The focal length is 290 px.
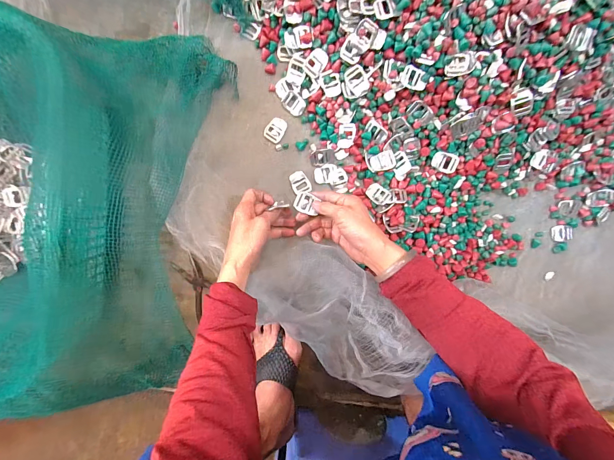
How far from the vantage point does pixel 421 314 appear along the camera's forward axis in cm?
34.0

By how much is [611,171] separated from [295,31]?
22.31 inches

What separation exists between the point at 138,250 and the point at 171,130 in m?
0.20

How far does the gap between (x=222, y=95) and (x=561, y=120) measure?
0.53 meters

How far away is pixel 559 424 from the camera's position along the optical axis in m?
0.23

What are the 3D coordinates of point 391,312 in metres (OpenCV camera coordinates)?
(0.109, 0.106, 0.373)

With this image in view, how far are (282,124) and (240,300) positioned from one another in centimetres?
29.6

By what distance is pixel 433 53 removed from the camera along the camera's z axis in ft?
1.32

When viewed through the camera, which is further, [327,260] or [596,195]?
[596,195]

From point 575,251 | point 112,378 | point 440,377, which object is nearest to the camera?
point 440,377

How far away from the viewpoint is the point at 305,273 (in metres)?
0.39

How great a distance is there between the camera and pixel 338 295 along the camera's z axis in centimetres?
38.9

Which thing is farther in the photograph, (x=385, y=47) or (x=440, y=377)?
(x=385, y=47)

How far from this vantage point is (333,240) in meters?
0.42

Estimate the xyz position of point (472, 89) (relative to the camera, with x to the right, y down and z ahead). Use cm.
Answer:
(24.0, -20.4, 41.9)

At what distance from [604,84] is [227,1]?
23.35 inches

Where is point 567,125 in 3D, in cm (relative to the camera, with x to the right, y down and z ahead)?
(41.4, -16.6, 45.9)

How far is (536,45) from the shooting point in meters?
0.40

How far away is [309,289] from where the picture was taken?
1.303 ft

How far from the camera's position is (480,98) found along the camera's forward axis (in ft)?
1.39

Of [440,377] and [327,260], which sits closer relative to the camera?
[440,377]

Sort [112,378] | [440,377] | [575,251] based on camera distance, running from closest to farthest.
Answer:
1. [440,377]
2. [112,378]
3. [575,251]

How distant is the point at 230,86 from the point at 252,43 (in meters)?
0.08
